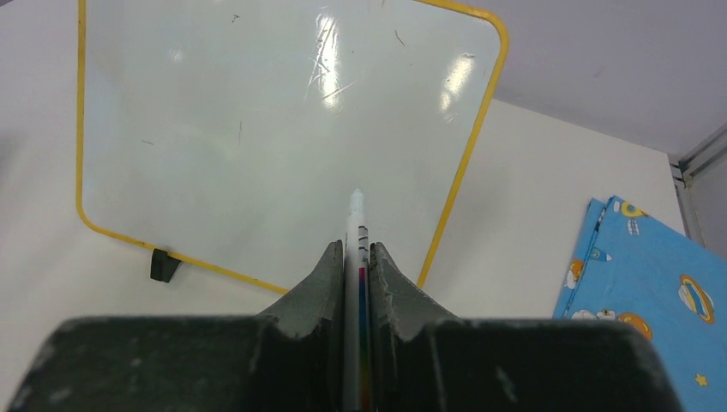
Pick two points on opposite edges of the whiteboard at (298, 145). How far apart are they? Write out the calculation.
Real size ≈ 35.8 cm
Opposite edges: (78, 145), (473, 145)
Size in the image = 473 − 78 = 395 px
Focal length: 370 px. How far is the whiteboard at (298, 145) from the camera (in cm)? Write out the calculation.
Distance from the camera = focal length × real size / size in the image = 370 × 35.8 / 395 = 33.5 cm
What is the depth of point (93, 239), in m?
0.393
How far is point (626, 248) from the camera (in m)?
0.460
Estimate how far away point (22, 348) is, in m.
0.327
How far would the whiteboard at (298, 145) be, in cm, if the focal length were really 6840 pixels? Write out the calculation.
Distance from the camera = focal length × real size / size in the image = 6840 × 35.8 / 395 = 619.9 cm
